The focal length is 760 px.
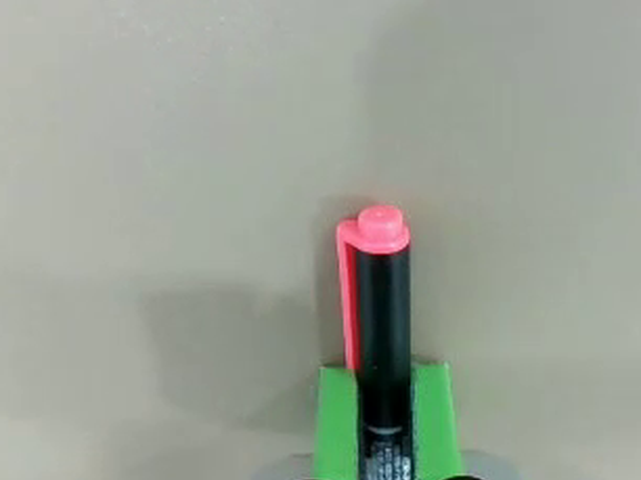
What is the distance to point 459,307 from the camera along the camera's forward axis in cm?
15.1

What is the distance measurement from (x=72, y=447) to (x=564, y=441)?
0.117 metres

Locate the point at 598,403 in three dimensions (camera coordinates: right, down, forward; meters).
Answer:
(0.063, 0.038, 0.164)

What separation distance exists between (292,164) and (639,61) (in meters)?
0.066

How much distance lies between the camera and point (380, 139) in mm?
135

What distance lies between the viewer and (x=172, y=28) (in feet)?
0.413

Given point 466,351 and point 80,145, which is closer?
point 80,145

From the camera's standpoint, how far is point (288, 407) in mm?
165

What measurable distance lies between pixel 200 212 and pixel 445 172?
0.046 meters

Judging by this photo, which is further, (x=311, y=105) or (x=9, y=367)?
(x=9, y=367)

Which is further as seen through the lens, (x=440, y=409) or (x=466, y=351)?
(x=466, y=351)

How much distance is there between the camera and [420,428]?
126mm

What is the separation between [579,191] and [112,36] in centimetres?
9.1

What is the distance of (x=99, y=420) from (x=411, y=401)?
0.073 metres

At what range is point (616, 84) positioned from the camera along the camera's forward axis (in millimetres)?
128

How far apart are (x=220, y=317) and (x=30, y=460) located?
0.070m

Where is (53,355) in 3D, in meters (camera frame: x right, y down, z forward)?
(-0.059, 0.026, 0.160)

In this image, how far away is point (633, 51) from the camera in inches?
4.93

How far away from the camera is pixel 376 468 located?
15.6cm

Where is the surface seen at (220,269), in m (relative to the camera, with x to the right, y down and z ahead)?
(-0.020, 0.006, 0.149)

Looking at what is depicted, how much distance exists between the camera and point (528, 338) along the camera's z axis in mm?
155
